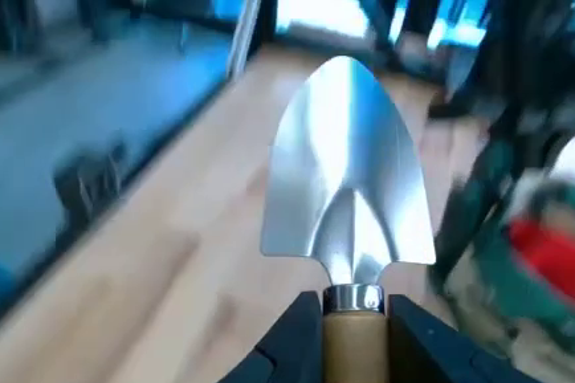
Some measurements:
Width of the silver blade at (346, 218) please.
About 4.1 cm.
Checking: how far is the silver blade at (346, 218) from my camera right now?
About 10.7 cm.
